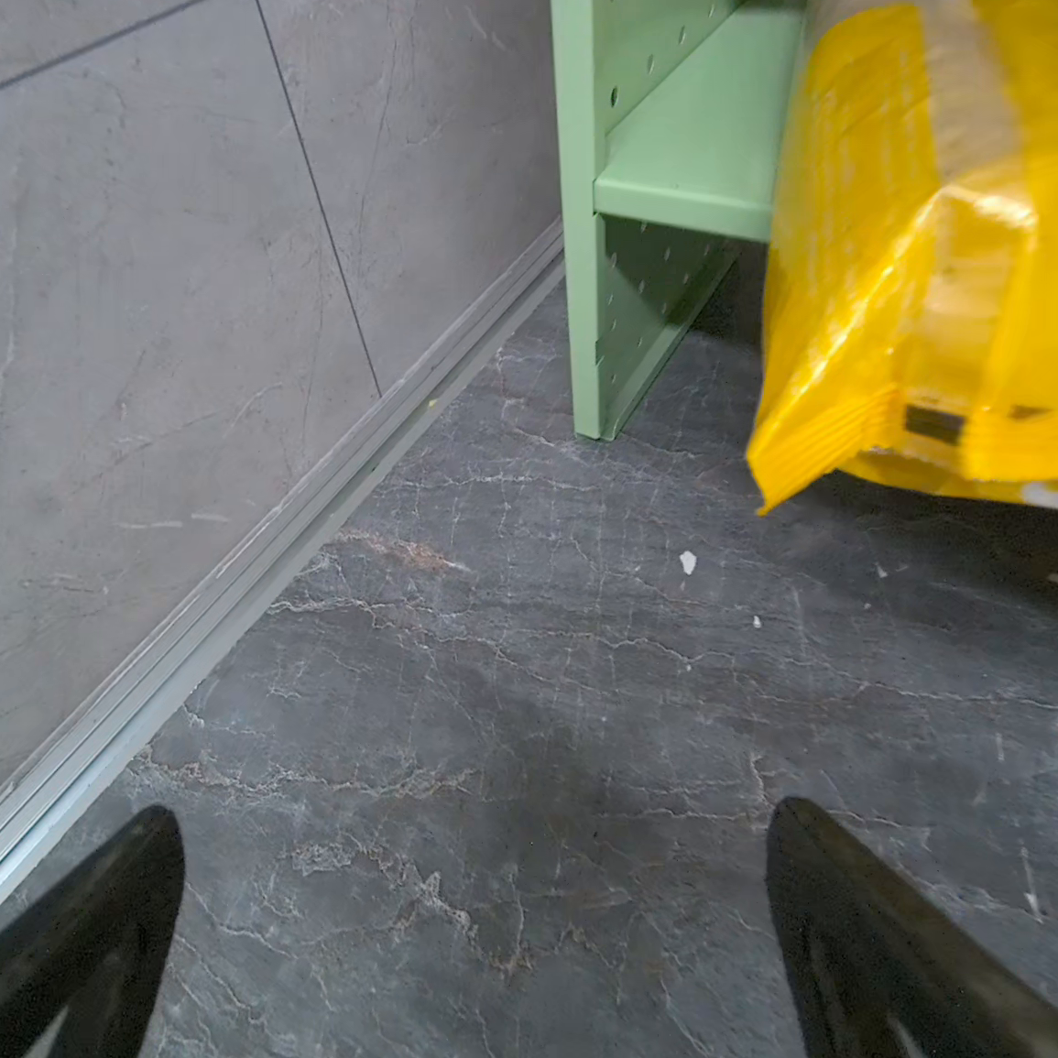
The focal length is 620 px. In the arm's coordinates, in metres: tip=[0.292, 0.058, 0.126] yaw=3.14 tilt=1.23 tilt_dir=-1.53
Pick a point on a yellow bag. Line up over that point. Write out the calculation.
Yellow bag: pixel (975, 292)
Spot straight below the gripper: (525, 976)
Offset right in the image ≈ 0.082 m
Offset up in the image ≈ 0.056 m
Image right, in the arm's axes = (cos(yaw), sin(yaw)) = (cos(3.14), sin(3.14)) = (-1.000, 0.002)
Image up, in the arm's axes = (-sin(yaw), cos(yaw)) = (-0.002, -1.000)
Move = offset right × image right + offset up × image up = 0.082 × (-1.000, 0.002) + 0.056 × (-0.002, -1.000) = (-0.082, -0.056) m
New position = tip + move = (0.292, 0.058) + (-0.082, -0.056) = (0.210, 0.002) m
Distance to move = √((-0.082)² + (-0.056)²) = 0.099 m
Lined up already (within 0.02 m)? 0.099 ≥ 0.02, so no
